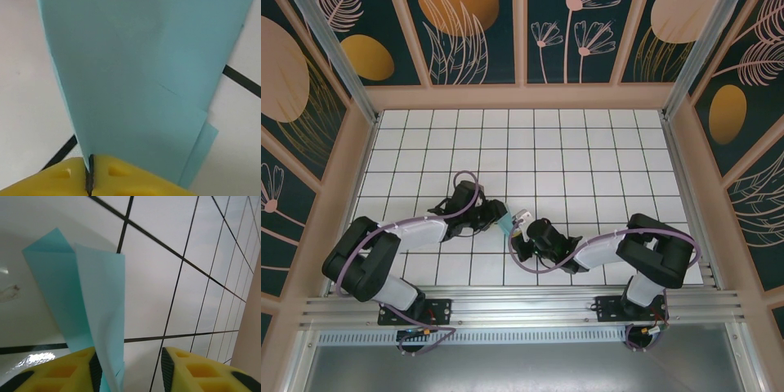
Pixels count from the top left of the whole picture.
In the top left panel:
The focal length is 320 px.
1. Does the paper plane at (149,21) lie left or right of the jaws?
right
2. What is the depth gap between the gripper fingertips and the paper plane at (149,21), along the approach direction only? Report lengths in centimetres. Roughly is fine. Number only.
6
